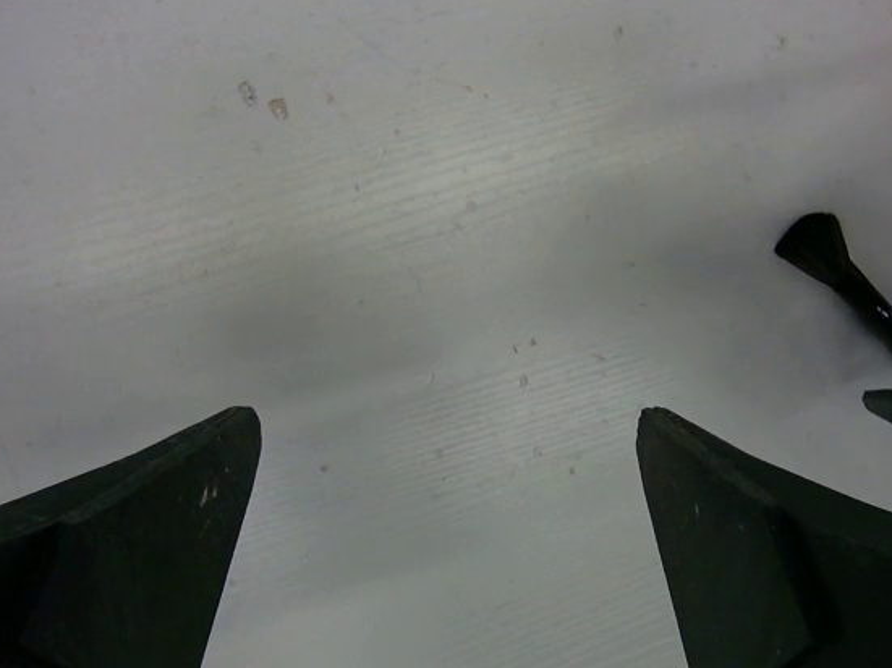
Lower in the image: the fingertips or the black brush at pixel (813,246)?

In the image, the fingertips appear lower than the black brush at pixel (813,246).

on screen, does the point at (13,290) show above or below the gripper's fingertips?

In the camera image, the point at (13,290) is above the gripper's fingertips.

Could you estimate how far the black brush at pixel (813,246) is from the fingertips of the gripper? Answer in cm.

Distance from the claw tips to the black brush at pixel (813,246) is estimated at 20.4 cm.

